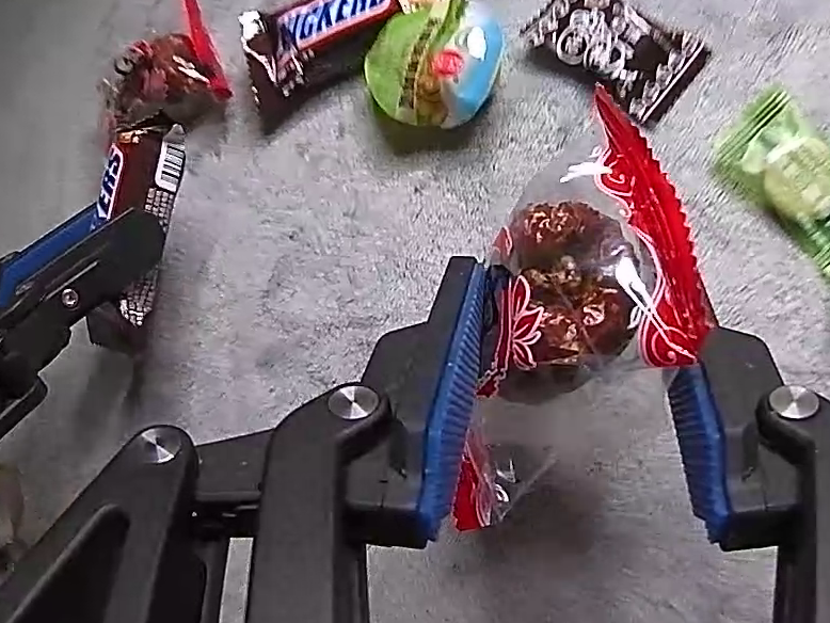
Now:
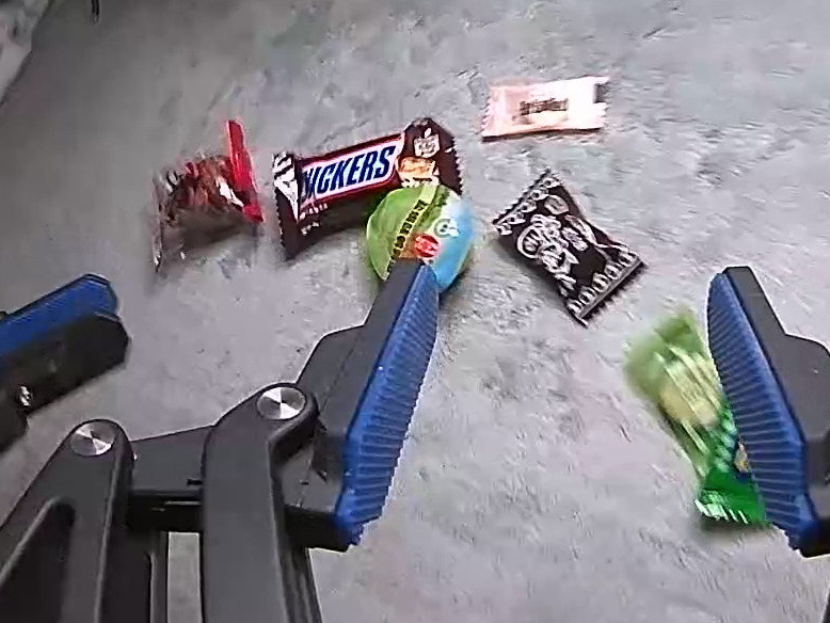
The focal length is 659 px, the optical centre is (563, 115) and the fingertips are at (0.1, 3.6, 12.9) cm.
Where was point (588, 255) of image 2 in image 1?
[645, 45]
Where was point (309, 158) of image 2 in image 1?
[285, 8]
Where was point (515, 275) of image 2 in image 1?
[557, 88]
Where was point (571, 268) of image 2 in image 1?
[627, 62]
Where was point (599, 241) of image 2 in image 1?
[654, 30]
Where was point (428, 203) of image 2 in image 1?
[442, 19]
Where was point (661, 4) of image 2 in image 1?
out of view
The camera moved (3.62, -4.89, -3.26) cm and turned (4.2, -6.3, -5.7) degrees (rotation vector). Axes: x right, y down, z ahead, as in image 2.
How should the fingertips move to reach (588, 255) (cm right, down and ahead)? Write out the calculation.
In image 1: (645, 45)
Lens distortion: small
With the camera's turn undone = (645, 45) rotated by (-4.2, 6.3, 5.7) degrees = (724, 105)
Shift in y = 105 - 255 = -150 px
Pixels from centre = 105 - 115 = -10 px
Depth = (focal length * move down - pixels from centre * move ahead) / shift = (659 * (-4.89) - (-10) * (-3.26)) / (-150) = (-3222.51 - 32.6) / (-150) = -3255.11 / (-150) = 21.7 cm
Right of the camera = (x - centre x) * depth / focal length = (588 - 563) * 21.7 / 659 = 0.8 cm
Down from the camera = (y - centre y) * depth / focal length = (255 - 115) * 21.7 / 659 = 4.6 cm
Offset = (right, down, depth) - fingertips = (0.8, 4.6, 21.7) - (0.1, 3.6, 12.9) = (0.7, 1.0, 8.8) cm
If I closed now, would that point be between the fingertips? no
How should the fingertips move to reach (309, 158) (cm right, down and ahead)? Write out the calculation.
In image 1: (285, 8)
Lens distortion: too large to triangulate
Depth: about 26.4 cm
Right of the camera: about -10.7 cm
Down from the camera: about 1.8 cm
Offset = (right, down, depth) - fingertips = (-10.7, 1.8, 26.4) - (0.1, 3.6, 12.9) = (-10.8, -1.8, 13.5) cm
If I closed now, would that point be between the fingertips? no
